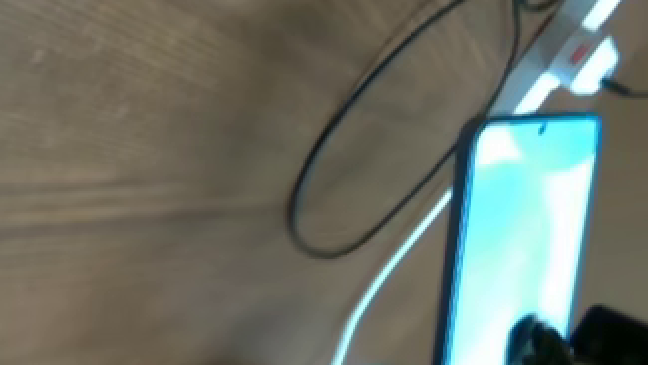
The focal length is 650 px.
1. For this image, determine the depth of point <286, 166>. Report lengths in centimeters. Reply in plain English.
Estimated at 40.5 centimeters.
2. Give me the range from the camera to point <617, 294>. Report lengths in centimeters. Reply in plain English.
I'd say 94.3 centimeters.
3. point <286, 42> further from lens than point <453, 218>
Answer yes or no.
yes
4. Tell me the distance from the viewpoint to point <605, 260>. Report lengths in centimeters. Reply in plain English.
Depth: 95.1 centimeters.
